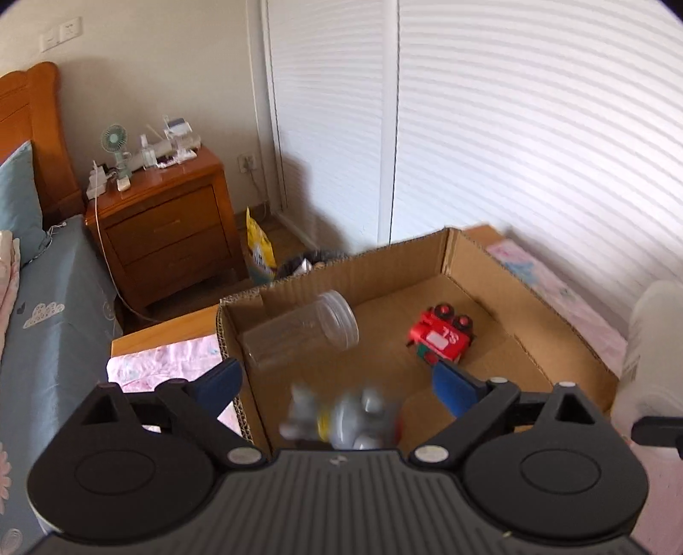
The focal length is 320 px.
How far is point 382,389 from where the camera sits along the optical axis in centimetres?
25.2

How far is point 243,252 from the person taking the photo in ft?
3.792

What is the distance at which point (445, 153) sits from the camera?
571 millimetres

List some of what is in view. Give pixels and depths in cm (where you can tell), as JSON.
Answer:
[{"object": "red toy train", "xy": [442, 337], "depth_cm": 25.2}, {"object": "clear plastic jar", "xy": [299, 331]}]

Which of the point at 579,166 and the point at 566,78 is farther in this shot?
the point at 579,166

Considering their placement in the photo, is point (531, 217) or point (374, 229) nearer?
point (531, 217)

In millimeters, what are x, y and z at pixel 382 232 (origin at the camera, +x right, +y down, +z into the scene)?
(127, -152, 866)

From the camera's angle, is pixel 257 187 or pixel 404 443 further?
pixel 257 187

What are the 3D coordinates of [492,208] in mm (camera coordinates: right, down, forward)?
(294, -147, 534)

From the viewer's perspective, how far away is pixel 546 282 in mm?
348

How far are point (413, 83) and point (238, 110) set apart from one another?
2.945 ft

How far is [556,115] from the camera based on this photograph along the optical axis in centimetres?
34.1

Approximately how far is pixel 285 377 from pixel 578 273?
0.490 m

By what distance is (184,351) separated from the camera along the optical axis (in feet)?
0.984

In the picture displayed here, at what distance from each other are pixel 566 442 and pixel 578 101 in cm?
48.7

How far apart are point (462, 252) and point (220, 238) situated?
0.911 meters

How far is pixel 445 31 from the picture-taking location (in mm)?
413

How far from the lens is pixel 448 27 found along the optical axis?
1.313 ft
